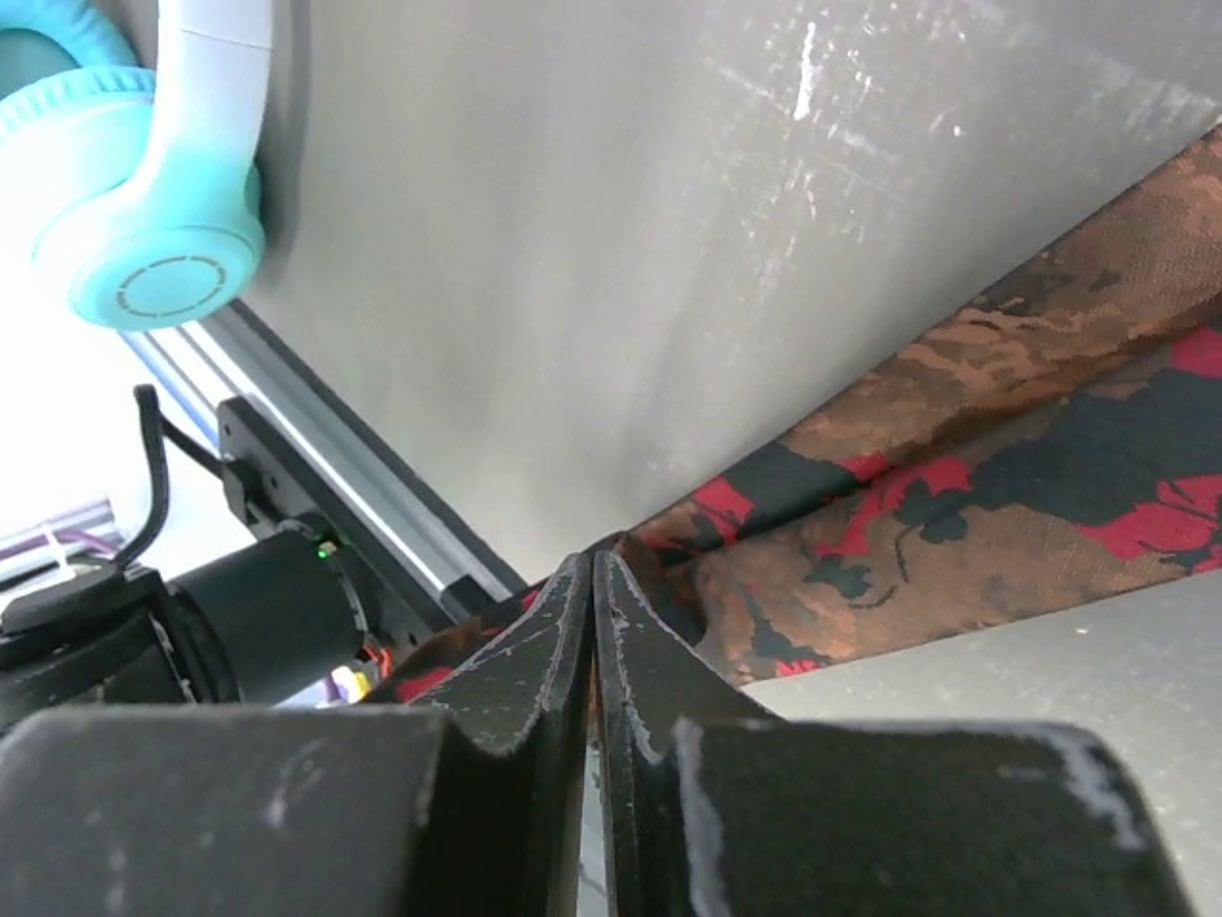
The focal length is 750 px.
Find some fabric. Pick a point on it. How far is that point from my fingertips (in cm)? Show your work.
Where the fingertips would meet: at (592, 566), depth ≈ 14.9 cm
Fabric: at (1020, 469), depth ≈ 11.6 cm
Forward = object depth - fingertip depth = 11.6 - 14.9 = -3.3 cm
Right of the fingertips ≈ 6.8 cm
Down from the fingertips ≈ -2.0 cm
Total distance = √(forward² + right² + down²) = √((-3.3)² + 6.8² + (-2.0)²) = 7.8 cm
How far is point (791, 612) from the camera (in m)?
0.154
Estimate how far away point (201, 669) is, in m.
0.256
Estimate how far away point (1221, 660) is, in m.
0.119
